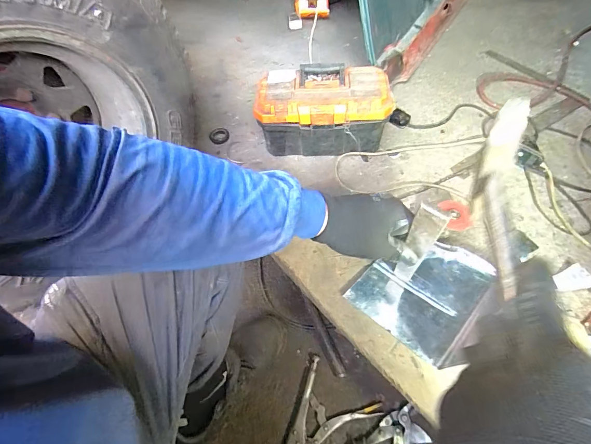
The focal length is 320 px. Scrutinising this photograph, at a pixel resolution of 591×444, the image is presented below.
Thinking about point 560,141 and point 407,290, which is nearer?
point 407,290

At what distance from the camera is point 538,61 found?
1263mm

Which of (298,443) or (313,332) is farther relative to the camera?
(313,332)

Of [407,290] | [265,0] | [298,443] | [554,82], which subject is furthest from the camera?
[265,0]

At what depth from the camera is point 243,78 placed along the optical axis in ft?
4.308

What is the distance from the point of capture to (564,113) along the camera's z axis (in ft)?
3.520

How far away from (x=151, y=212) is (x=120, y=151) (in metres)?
0.062

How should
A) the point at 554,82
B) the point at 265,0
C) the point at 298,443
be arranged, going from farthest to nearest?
the point at 265,0 → the point at 554,82 → the point at 298,443

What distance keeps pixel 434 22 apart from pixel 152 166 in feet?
4.888

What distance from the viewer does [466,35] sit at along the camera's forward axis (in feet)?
4.606

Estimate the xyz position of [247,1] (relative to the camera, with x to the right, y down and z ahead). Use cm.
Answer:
(-26.9, -123.3, 177.5)

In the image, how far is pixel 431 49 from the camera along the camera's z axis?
132.9 centimetres

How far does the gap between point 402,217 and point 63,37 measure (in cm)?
60.7

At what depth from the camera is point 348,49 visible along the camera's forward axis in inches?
56.31

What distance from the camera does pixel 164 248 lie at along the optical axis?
1.111 ft

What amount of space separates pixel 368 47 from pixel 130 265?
3.340 feet

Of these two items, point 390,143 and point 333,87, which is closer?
point 333,87

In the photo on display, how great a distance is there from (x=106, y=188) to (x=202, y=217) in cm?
8.9

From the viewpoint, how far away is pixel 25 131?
23.9 centimetres

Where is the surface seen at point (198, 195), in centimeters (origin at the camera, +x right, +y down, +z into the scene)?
(-9.8, -2.7, 31.9)

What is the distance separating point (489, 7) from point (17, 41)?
74.68 inches

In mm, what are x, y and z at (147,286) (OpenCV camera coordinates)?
(-180, 79, 386)

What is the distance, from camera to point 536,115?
106.4 centimetres
